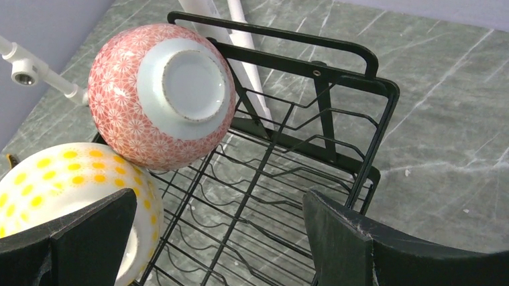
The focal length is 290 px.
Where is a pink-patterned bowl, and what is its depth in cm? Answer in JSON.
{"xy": [162, 94], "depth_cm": 18.1}
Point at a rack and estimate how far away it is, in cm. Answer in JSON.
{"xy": [229, 271], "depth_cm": 41.7}
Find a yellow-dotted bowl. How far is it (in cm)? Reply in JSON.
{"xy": [71, 174], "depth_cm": 18.1}
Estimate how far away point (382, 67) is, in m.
0.452
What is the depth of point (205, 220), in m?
0.456
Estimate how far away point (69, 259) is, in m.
0.089
